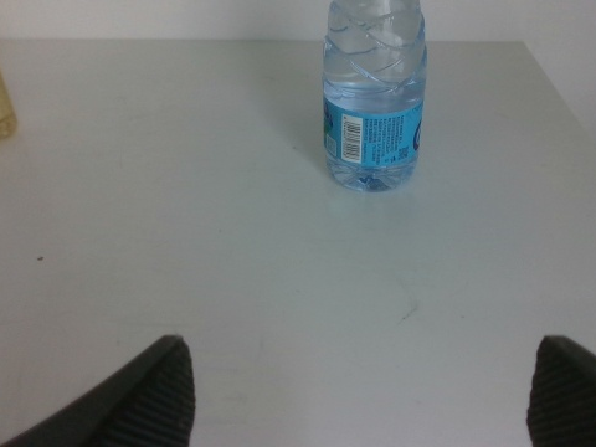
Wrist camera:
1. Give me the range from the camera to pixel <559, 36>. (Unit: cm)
Its depth is about 56.7 centimeters.
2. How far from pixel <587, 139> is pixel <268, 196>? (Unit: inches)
9.6 inches
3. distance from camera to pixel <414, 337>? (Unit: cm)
The camera is 26.9 centimeters from pixel <414, 337>.
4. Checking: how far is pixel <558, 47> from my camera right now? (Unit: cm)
Roughly 57.5 centimeters.
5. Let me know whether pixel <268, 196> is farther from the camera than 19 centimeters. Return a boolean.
true
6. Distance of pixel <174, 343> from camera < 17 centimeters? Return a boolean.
true
